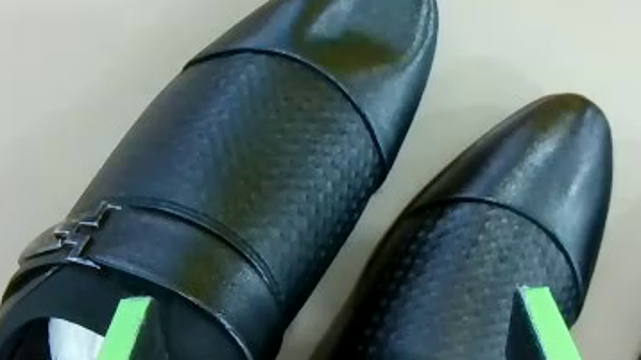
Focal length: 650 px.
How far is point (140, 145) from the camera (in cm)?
20.9
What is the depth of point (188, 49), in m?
0.264
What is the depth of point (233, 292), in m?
0.175
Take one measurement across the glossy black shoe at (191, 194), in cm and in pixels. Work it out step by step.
Real size ≈ 8.1 cm
Opposite edges: (117, 149), (321, 274)
Apparent size = sqrt((321 - 117)^2 + (274 - 149)^2) = 239 px
